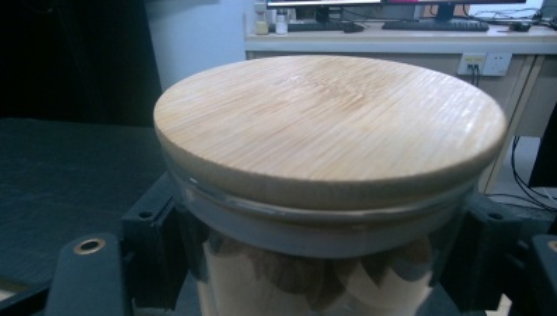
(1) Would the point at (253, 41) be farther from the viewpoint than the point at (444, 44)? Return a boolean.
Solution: True
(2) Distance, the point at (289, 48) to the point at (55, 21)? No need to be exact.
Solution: Roughly 1.0m.
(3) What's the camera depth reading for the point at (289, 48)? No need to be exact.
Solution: That's 1.4m.
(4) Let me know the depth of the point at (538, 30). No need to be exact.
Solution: That's 1.2m.
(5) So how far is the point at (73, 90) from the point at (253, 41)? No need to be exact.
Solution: approx 0.9m
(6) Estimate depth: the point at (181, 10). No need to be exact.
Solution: 1.4m, roughly.
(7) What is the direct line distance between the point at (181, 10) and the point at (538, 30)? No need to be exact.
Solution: Looks like 1.5m.
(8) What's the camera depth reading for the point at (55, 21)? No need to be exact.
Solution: About 1.2m from the camera.
